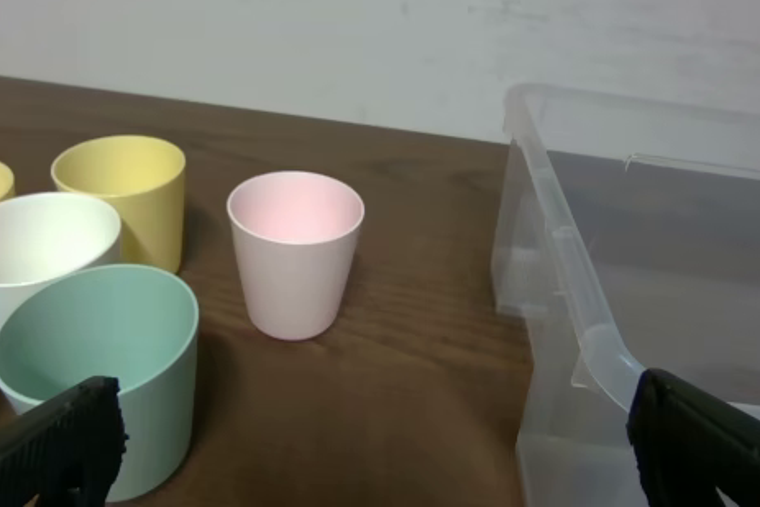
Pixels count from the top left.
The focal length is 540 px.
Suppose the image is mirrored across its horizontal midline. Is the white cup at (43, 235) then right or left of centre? left
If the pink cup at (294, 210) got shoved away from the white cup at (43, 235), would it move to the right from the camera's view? yes
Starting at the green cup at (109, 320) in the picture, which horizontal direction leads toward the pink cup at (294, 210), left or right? right
